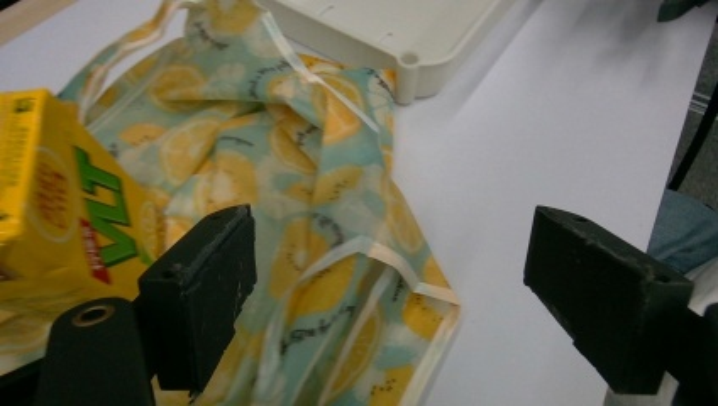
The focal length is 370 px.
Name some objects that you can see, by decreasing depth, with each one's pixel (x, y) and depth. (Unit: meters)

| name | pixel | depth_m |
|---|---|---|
| white plastic tray | [424, 41] | 0.307 |
| lemon print apron | [205, 104] | 0.244 |
| yellow tea box | [65, 202] | 0.133 |

